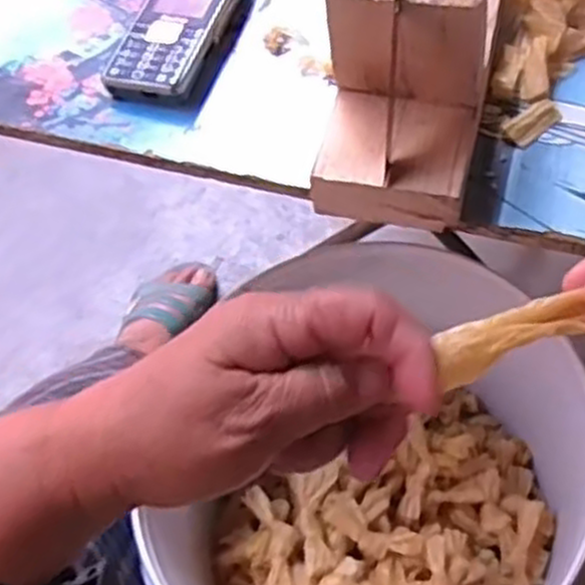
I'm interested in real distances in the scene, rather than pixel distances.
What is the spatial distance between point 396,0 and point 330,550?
0.404m

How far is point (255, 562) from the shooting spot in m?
0.609

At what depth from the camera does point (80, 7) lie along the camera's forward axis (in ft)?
1.884

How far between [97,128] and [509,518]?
43.3cm

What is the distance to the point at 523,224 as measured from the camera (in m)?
0.433

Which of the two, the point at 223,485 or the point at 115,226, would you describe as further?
the point at 115,226

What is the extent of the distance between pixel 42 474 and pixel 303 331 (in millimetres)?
94

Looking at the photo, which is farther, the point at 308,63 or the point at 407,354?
the point at 308,63

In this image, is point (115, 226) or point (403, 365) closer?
point (403, 365)

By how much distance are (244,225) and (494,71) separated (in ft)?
2.069

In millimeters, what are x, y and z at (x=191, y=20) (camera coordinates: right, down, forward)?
(-65, -178, 526)

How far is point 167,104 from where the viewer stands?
51.4 centimetres

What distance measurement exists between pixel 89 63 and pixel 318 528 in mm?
370

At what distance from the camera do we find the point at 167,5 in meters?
0.541

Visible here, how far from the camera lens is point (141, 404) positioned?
0.270 m

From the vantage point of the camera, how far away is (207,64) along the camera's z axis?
52.6cm

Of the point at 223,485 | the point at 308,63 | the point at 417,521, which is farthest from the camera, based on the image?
the point at 417,521

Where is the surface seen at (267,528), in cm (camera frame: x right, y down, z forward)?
(-1.6, 17.5, 61.7)

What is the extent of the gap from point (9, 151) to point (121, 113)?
737 mm

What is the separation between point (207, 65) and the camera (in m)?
0.526

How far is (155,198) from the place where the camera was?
1125 millimetres

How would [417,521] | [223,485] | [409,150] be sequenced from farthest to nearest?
[417,521], [409,150], [223,485]

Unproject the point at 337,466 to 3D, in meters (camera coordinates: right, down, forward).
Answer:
(0.037, 0.135, 0.633)
